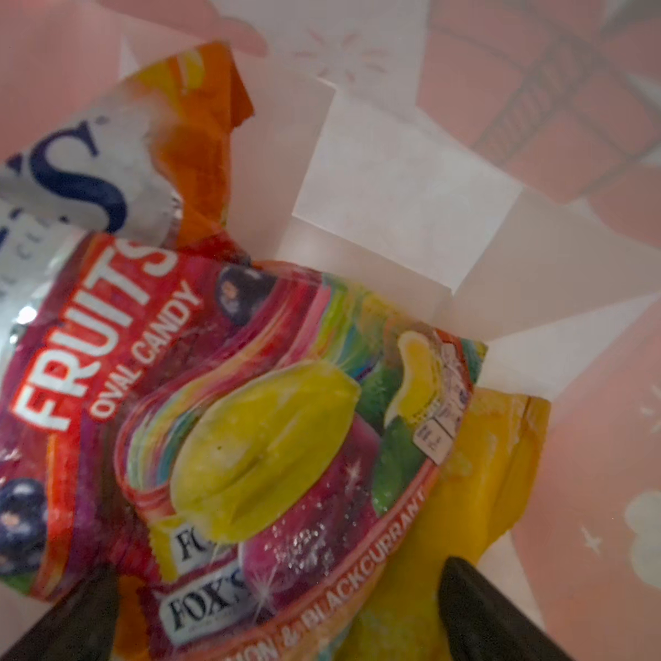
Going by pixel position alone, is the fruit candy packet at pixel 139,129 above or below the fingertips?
The fruit candy packet at pixel 139,129 appears above the fingertips in the shot.
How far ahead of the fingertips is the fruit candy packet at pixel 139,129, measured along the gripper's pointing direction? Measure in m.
About 0.042 m along the axis.
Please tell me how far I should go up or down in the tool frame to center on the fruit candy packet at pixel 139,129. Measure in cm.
Go 9.4 cm up.
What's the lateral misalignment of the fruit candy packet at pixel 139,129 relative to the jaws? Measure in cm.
Probably 3.2 cm left.
